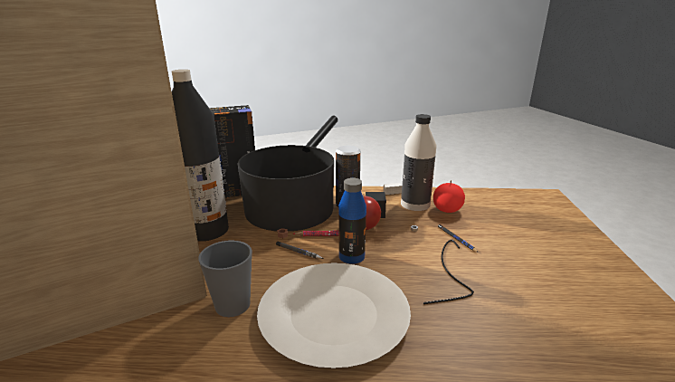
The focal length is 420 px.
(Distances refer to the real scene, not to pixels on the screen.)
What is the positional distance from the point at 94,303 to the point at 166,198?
6.94 inches

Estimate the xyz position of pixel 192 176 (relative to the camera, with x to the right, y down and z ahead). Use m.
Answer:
(-0.259, -0.025, 0.738)

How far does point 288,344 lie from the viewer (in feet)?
1.775

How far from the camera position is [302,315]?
0.603 meters

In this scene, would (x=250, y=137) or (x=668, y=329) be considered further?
(x=250, y=137)

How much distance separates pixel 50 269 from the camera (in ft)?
1.703

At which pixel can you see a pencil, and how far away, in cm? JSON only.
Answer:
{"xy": [318, 233], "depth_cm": 80.6}

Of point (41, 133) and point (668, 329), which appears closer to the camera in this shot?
point (41, 133)

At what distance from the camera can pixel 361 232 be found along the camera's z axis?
2.316ft

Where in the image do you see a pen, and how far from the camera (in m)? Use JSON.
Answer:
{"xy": [299, 250], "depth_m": 0.754}

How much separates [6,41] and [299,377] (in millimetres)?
485

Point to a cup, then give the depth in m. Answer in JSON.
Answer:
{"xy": [230, 280], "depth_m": 0.569}

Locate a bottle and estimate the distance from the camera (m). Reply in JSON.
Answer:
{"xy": [200, 157], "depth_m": 0.730}

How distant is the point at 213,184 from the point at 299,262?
0.215m

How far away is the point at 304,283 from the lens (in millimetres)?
661

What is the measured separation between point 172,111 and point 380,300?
39.5 centimetres

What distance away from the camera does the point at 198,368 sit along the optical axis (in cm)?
52.0

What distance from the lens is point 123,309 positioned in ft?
1.922

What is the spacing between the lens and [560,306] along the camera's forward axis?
0.626m

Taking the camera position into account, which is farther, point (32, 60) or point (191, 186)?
point (191, 186)

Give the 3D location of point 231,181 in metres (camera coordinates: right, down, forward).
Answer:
(-0.246, -0.022, 0.956)
